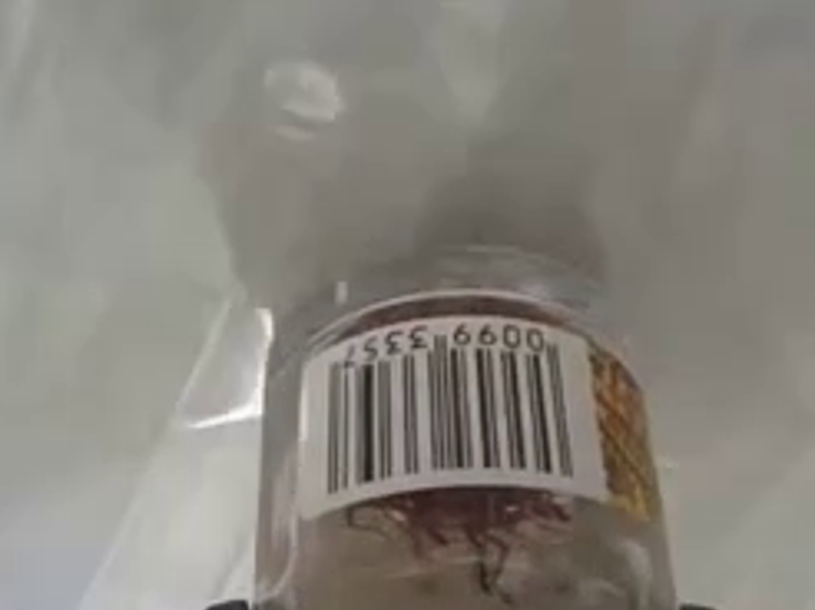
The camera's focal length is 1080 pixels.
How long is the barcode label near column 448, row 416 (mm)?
28 mm

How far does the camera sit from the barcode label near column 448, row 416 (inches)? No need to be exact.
4 in

